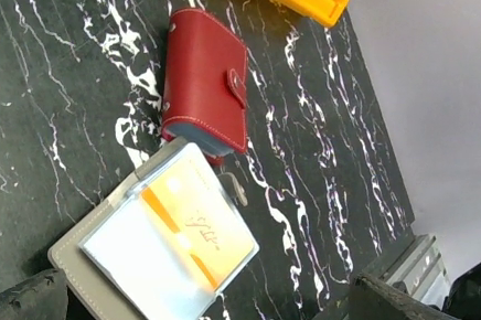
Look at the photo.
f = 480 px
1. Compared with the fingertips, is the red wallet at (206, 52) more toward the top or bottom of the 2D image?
top
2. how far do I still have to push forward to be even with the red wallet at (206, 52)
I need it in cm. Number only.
25.1
